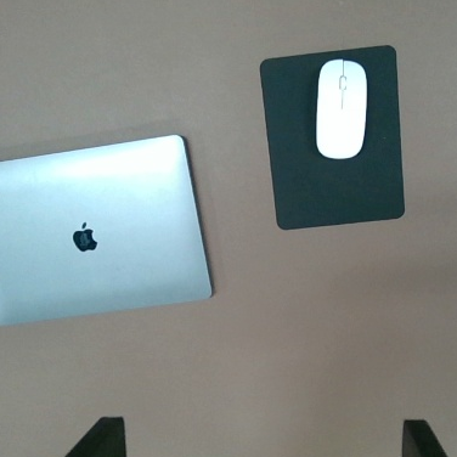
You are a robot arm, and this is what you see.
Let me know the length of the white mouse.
4.4 inches, roughly.
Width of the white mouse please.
Looks like 2.2 inches.
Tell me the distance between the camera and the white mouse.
21.5 inches, roughly.
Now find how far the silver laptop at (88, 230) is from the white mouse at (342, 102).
Just about 14.0 inches.
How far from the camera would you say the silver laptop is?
The silver laptop sits about 23.8 inches away.
